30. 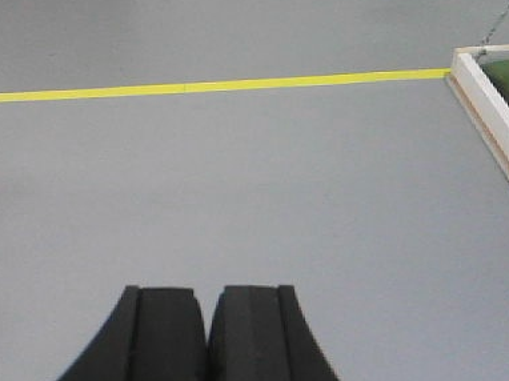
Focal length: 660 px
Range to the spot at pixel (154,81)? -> Roughly 6.6 ft.
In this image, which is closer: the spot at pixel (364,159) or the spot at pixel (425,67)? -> The spot at pixel (364,159) is nearer the lens.
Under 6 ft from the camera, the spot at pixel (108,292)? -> Yes.
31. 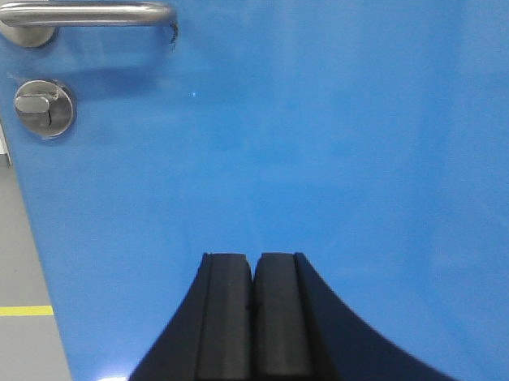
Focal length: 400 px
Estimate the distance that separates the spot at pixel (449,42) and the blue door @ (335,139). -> Straight line: 0.5 ft.
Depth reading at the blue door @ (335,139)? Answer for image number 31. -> 1.4 ft.
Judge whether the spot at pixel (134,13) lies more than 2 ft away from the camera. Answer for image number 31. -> No.
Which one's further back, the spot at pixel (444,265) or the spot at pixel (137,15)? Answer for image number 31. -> Looks like the spot at pixel (444,265).
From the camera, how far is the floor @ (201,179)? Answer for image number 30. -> The floor @ (201,179) sits about 5.2 ft away.
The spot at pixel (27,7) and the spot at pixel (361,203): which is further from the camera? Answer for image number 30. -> The spot at pixel (27,7) sits farther back.
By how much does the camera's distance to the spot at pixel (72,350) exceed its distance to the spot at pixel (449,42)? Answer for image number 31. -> Roughly 0.4 ft farther from the camera.
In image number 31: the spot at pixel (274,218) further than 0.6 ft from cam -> Yes.
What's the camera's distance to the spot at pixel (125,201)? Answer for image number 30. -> That's 5.0 ft.
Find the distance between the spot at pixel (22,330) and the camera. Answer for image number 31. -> 5.2 ft from the camera.
